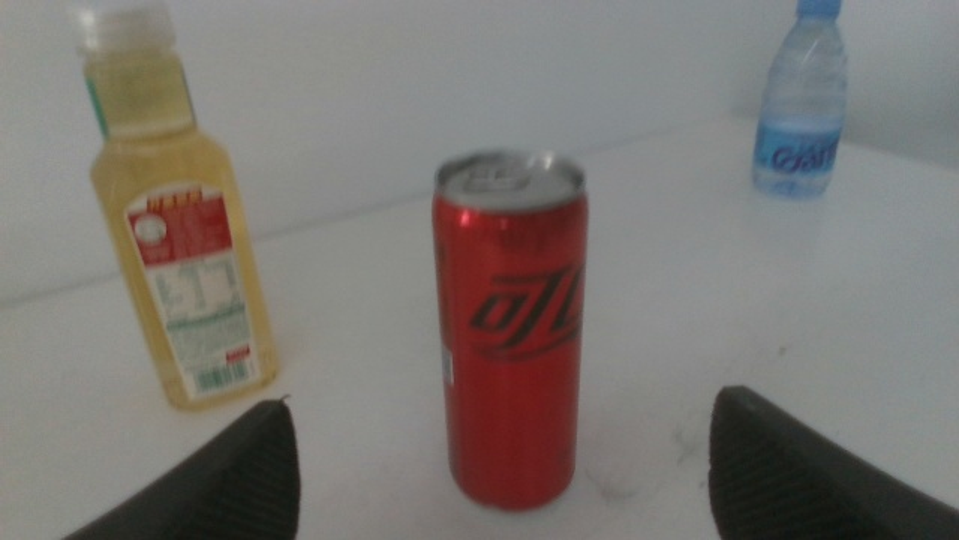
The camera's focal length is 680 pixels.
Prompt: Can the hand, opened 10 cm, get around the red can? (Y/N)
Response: Y

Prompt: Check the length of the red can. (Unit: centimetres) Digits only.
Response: 14.8

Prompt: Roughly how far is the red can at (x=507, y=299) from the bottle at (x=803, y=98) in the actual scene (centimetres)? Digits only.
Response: 40.0

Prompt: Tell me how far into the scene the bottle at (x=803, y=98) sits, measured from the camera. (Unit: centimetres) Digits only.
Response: 52.0

